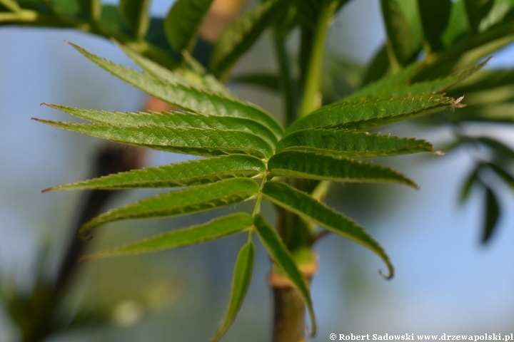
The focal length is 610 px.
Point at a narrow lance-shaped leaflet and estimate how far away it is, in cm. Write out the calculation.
Location: (175, 174)
Edges: (45, 189), (263, 163)
Apparent size = √((263 - 45)² + (189 - 163)²) = 220 px
Real size ≈ 4.1 cm
Distance from the camera = focal length · real size / apparent size = 610 · 4.1 / 220 = 11.4 cm
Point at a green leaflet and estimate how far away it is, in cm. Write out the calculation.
Location: (173, 138)
Edges: (34, 119), (272, 149)
Apparent size = √((272 - 34)² + (149 - 119)²) = 240 px
Real size ≈ 4.5 cm
Distance from the camera = focal length · real size / apparent size = 610 · 4.5 / 240 = 11.4 cm
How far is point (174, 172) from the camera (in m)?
0.11
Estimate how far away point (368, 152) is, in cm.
10.8
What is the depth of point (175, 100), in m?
0.14
